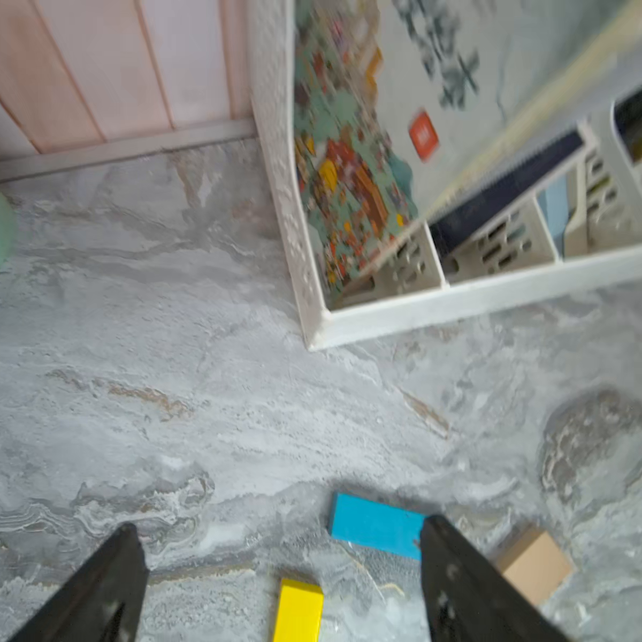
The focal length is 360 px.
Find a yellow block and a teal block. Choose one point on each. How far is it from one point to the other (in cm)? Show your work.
Yellow block: at (299, 608), depth ≈ 25.1 cm
Teal block: at (374, 525), depth ≈ 26.3 cm
Gap across the image ≈ 7.4 cm
Depth gap = 26.3 - 25.1 = 1.2 cm
Straight-line distance = √(gap across the image² + depth gap²) = √(7.4² + 1.2²) = 7.5 cm
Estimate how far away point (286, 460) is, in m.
0.29
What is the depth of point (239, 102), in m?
0.36
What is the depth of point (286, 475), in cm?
28.3
